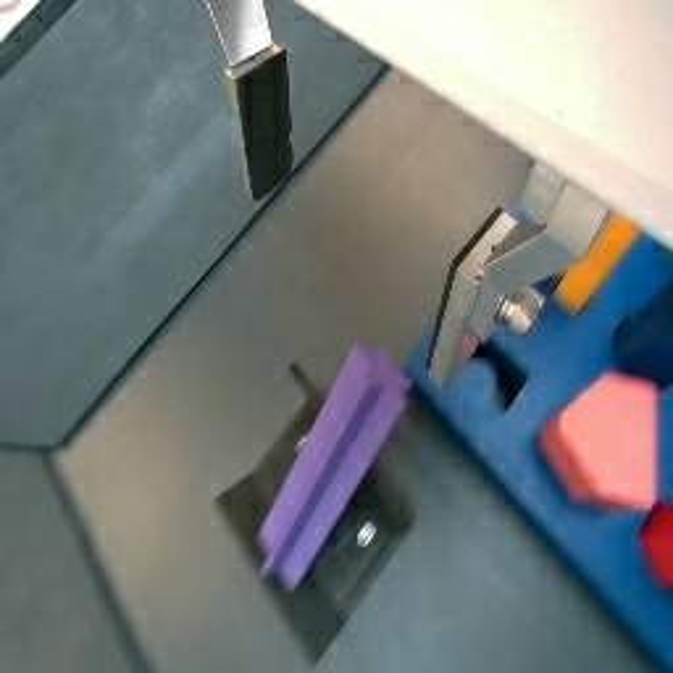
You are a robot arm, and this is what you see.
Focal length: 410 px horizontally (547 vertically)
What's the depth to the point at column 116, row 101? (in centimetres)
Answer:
36.9 cm
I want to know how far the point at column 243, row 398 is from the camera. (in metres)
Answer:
0.386 m
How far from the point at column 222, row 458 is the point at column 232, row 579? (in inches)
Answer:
3.1 in
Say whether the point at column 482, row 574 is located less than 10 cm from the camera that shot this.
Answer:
No
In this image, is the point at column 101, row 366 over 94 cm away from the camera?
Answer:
No
